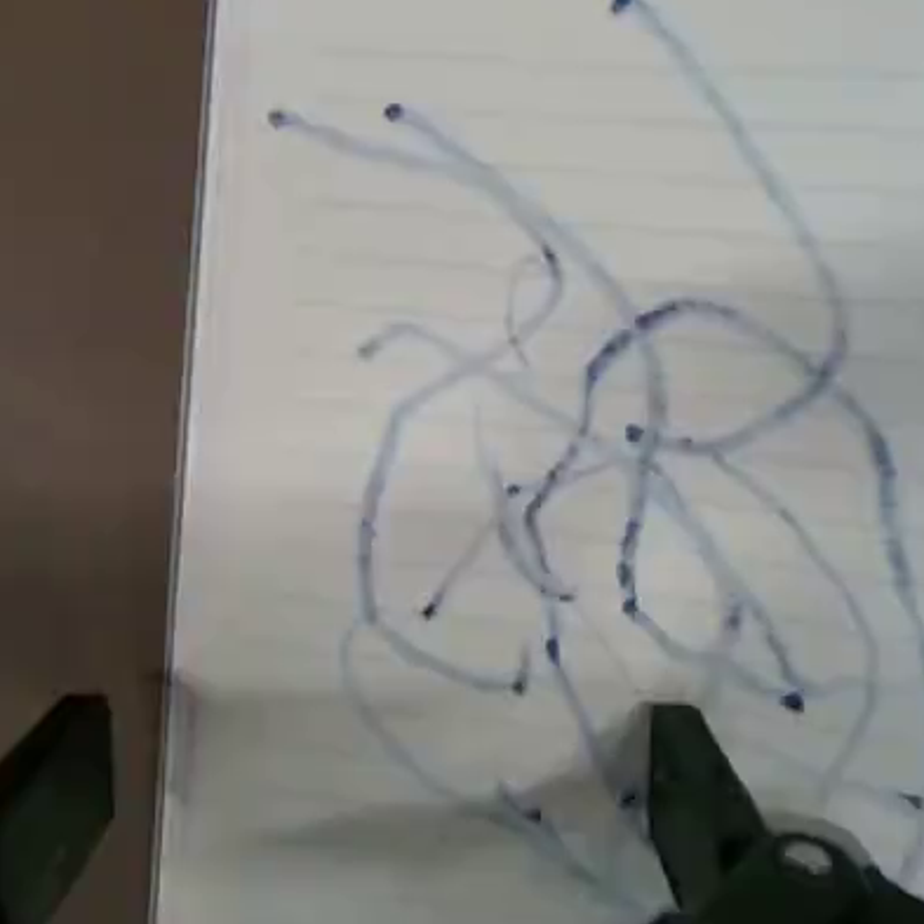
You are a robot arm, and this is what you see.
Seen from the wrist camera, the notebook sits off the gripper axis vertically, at 7.3cm up.
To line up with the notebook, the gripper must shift right.
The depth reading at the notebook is 13.7cm.
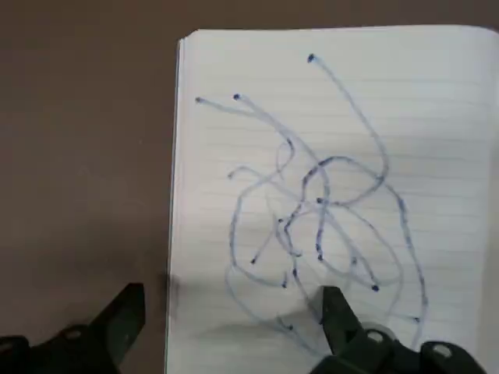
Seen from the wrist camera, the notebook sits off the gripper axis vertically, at 7.2cm up.
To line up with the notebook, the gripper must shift right.
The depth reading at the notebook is 13.7cm.
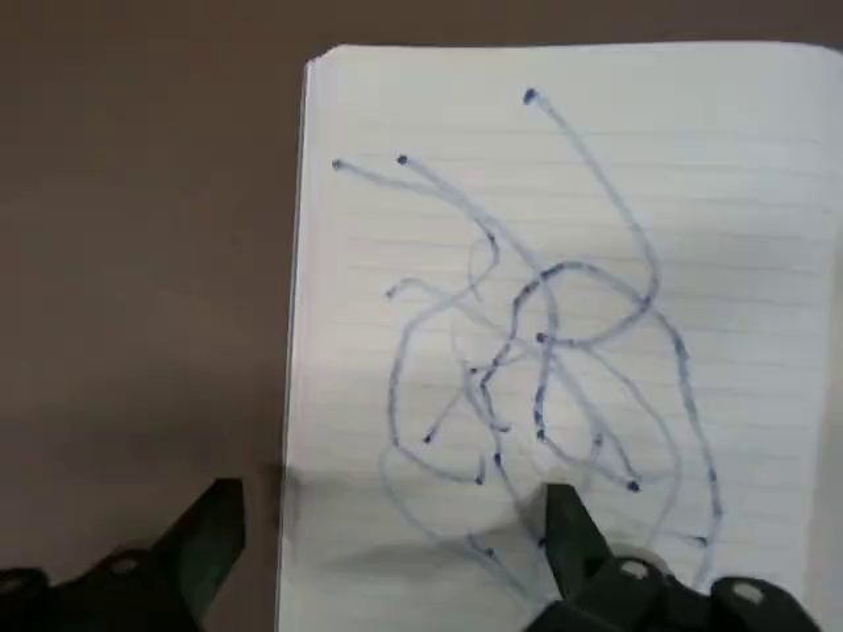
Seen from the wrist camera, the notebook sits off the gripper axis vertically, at 7.2cm up.
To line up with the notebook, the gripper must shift right.
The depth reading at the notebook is 13.7cm.
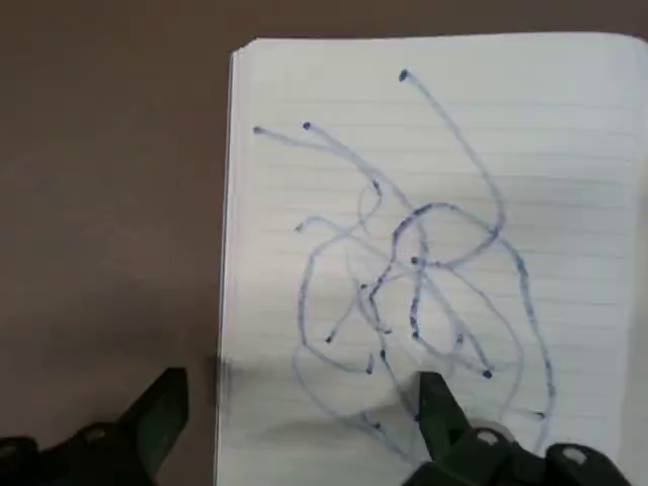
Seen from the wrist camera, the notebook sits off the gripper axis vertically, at 6.4cm up.
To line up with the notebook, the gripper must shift right.
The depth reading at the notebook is 13.8cm.
